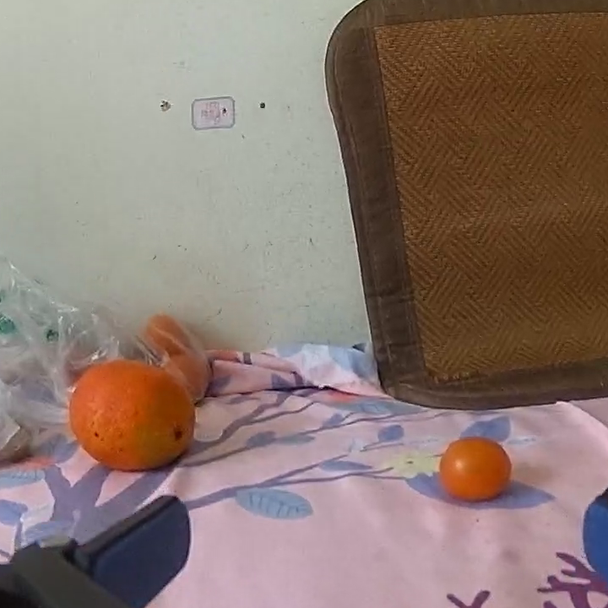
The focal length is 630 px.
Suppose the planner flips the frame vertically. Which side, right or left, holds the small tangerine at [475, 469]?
right
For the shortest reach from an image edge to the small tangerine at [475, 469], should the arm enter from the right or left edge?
right
